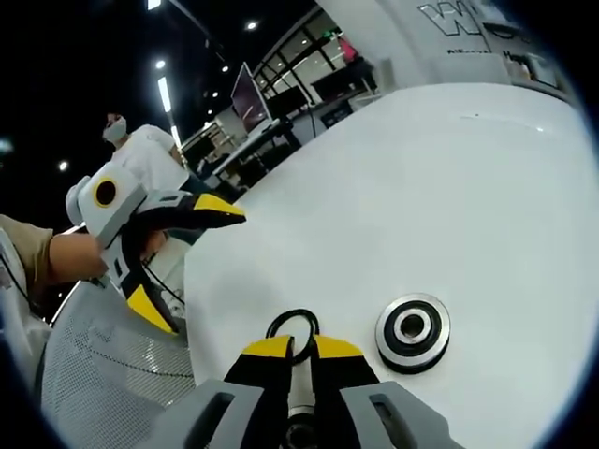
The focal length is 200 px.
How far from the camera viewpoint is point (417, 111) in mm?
347

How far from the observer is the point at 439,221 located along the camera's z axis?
13.8cm

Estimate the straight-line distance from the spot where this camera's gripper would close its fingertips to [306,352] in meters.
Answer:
0.019

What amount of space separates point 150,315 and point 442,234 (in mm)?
222

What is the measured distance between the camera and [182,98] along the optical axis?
2480 millimetres

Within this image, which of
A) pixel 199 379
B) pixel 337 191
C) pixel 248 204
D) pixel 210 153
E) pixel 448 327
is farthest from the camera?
pixel 210 153

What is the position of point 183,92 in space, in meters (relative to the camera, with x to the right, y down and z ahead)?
(-2.119, -2.615, 2.352)

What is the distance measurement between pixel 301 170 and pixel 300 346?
1.153 ft

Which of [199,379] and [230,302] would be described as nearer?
[199,379]

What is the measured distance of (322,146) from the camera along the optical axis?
1.545 ft

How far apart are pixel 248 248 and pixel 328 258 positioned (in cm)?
14.1

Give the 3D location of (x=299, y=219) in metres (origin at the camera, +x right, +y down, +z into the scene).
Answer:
(-0.004, -0.024, 0.261)

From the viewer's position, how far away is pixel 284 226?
26.7 centimetres

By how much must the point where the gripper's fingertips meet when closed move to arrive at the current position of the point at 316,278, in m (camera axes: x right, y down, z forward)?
(0.009, -0.026, 0.045)

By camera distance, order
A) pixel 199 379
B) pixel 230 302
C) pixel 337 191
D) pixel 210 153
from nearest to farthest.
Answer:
pixel 199 379
pixel 230 302
pixel 337 191
pixel 210 153

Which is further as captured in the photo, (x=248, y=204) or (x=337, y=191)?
(x=248, y=204)

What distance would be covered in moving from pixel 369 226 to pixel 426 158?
137 millimetres

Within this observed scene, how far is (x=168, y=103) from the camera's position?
203.8cm

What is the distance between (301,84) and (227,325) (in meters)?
4.122

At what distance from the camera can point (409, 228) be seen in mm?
152

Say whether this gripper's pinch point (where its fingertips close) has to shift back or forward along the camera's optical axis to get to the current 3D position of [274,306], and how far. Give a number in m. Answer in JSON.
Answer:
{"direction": "forward", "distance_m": 0.047}

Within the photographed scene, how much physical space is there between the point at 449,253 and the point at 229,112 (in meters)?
4.692

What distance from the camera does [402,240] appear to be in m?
0.148

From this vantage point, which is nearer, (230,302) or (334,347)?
(334,347)

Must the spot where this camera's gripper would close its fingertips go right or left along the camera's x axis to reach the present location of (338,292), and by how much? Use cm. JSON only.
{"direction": "right", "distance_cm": 2.4}

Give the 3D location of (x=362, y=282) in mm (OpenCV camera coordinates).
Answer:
(46, 34, 143)

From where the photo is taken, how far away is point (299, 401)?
97mm
